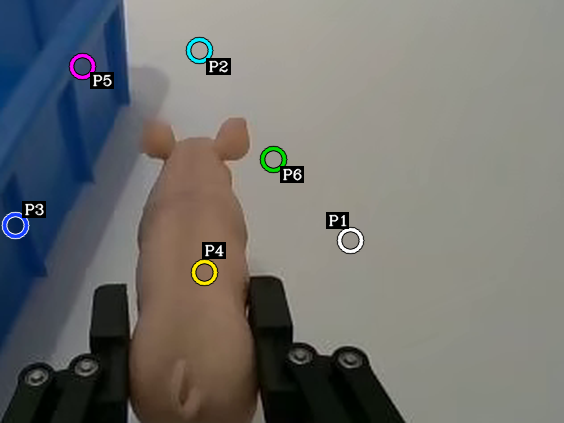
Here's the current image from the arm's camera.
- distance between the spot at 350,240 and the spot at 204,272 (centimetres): 10.6
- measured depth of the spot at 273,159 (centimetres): 28.7
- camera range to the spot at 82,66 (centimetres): 23.7
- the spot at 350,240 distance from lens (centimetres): 26.3
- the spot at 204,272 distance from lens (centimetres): 16.6
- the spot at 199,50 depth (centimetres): 33.3
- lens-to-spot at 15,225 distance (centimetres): 20.8
